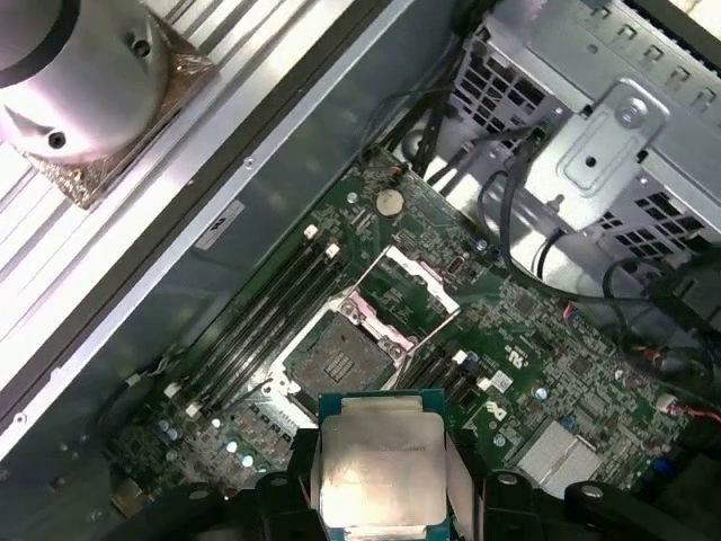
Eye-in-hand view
estimated depth of the point at (569, 120): 25.0 centimeters
estimated depth of the point at (259, 212): 25.3 centimeters
estimated depth of the point at (452, 173): 34.7 centimeters
estimated depth of the point at (208, 374): 32.2 centimeters
estimated depth of the point at (257, 382): 32.3 centimeters
estimated depth of the point at (452, 231): 32.9 centimeters
camera-to-point at (685, 303) distance: 24.8 centimeters
